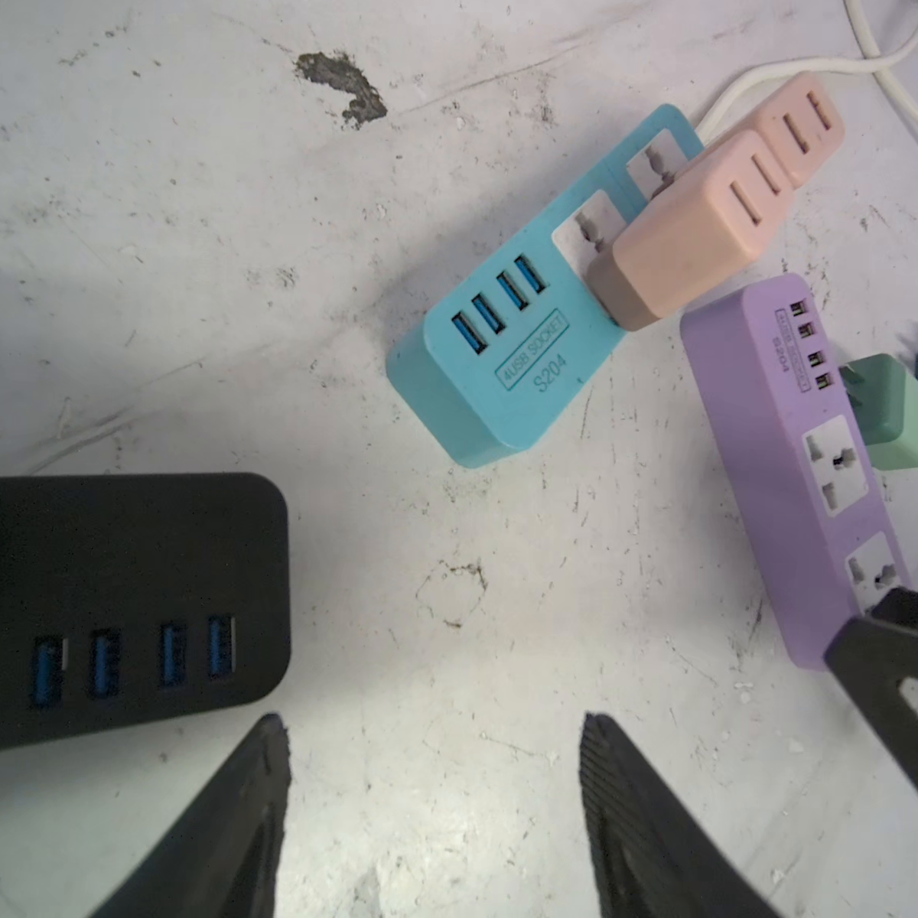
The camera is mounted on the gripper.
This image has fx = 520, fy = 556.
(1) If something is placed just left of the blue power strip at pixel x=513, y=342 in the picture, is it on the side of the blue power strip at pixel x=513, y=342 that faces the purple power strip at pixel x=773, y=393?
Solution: No.
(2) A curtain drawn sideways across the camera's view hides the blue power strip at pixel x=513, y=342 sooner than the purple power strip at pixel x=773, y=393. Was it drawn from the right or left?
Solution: Left.
